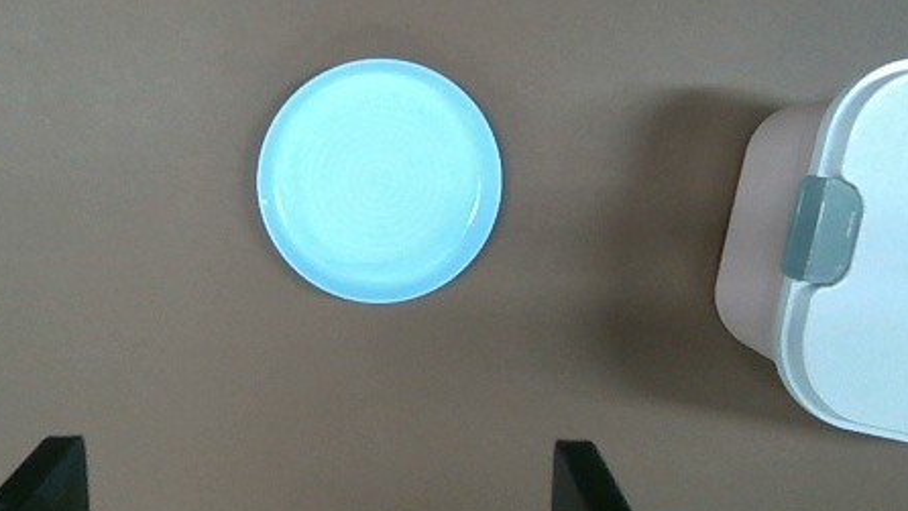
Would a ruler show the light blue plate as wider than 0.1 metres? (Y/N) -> Y
